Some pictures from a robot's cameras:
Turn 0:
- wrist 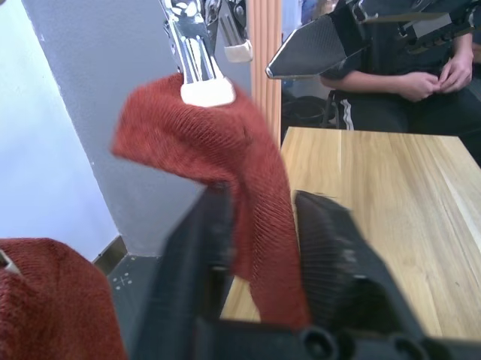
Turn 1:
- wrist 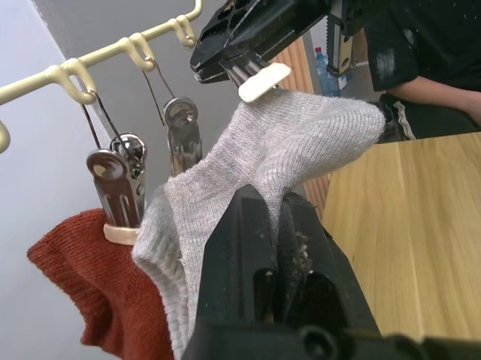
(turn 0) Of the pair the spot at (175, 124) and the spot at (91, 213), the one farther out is the spot at (91, 213).
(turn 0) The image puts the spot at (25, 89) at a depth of 706 mm.
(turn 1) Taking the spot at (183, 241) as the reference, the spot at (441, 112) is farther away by 743 mm.
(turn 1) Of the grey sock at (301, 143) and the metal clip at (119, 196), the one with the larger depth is the metal clip.
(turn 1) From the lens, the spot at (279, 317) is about 67 mm away.
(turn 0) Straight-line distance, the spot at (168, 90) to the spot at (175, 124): 16 mm.
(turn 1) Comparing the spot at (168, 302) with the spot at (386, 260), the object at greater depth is the spot at (386, 260).
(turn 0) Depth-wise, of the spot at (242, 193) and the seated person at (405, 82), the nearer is the spot at (242, 193).
